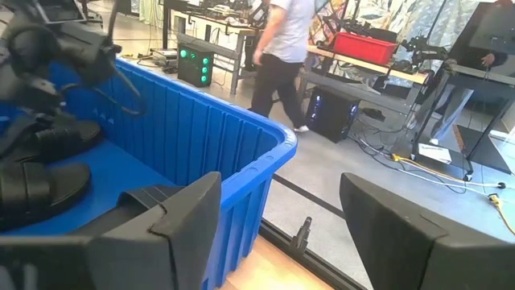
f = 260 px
gap fingertips the bin at (197, 136): 36 cm
